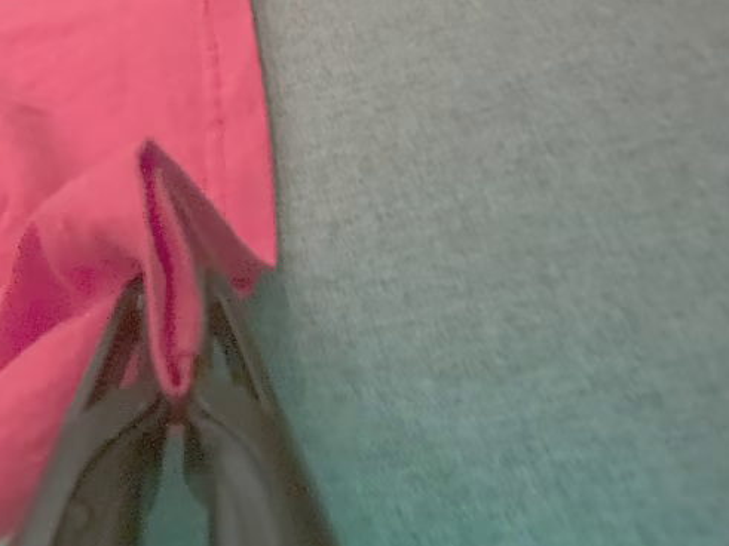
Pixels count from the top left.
Depth reading at the spot at (x=563, y=70)? Answer in a sentence.
Answer:
It's roughly 18.6 cm from the lens.
Depth reading at the spot at (x=502, y=272)? Answer in a sentence.
Answer:
It's roughly 15.6 cm from the lens.
Depth reading at the spot at (x=352, y=48)? Answer in a sentence.
Answer:
It's roughly 20.0 cm from the lens.
Depth reading at the spot at (x=395, y=129)? Answer in a sentence.
Answer:
It's roughly 18.1 cm from the lens.
Depth reading at the spot at (x=306, y=410)? Answer in a sentence.
Answer:
It's roughly 14.3 cm from the lens.
